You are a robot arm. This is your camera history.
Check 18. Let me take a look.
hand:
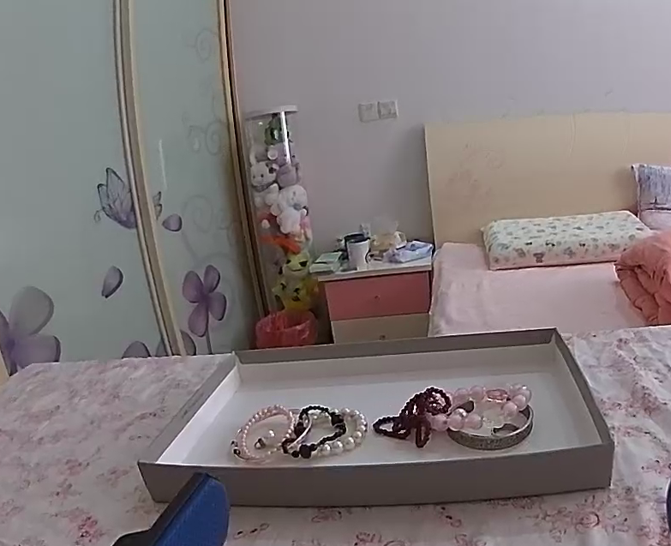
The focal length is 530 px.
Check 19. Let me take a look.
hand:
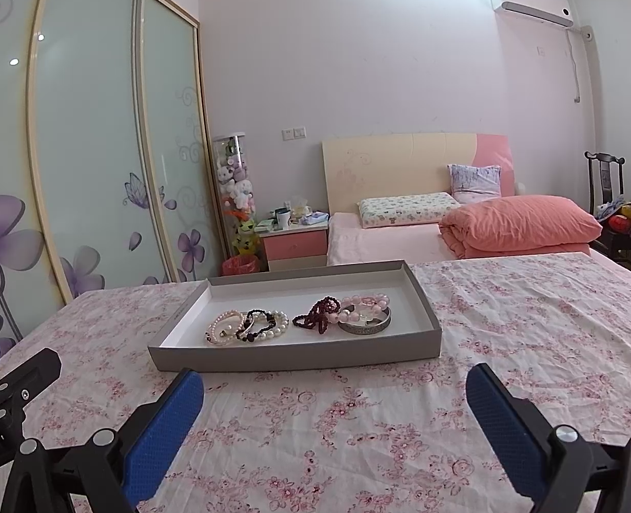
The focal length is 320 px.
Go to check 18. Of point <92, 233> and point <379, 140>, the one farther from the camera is point <379, 140>.
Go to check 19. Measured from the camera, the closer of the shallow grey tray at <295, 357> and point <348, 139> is the shallow grey tray at <295, 357>.
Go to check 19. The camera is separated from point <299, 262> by 2.21 m.
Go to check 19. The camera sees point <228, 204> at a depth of 2.30 m.
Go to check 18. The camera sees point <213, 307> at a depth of 2.19 m.
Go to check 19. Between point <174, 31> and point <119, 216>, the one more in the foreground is point <119, 216>.
